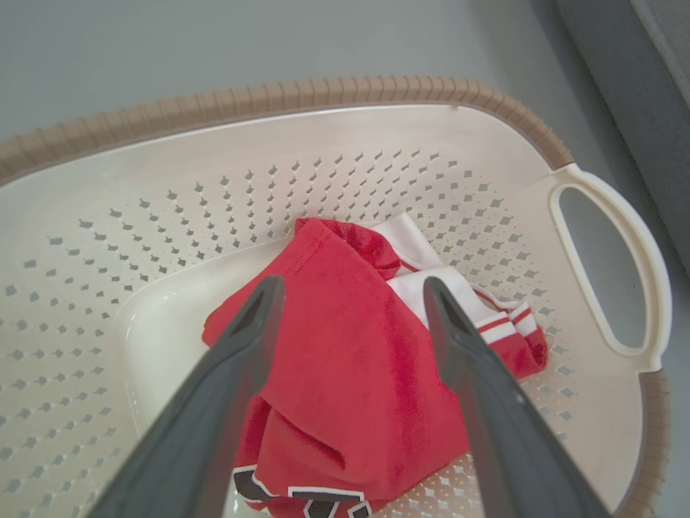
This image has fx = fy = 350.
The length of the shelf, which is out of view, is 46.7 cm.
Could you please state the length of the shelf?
The length of the shelf is 46.7 cm.

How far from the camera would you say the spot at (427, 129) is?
19.5cm.

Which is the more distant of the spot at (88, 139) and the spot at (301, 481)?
It's the spot at (301, 481).

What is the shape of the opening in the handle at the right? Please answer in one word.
Oval

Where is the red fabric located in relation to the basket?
The red fabric is lying in the basket.

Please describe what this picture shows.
The picture shows red and white fabric lying in a cream, perforated laundry basket with a beige rim, viewed from above between two dark gripper fingers.

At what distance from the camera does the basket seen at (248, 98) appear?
It's roughly 13.6cm from the lens.

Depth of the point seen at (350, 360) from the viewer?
Around 20.0cm.

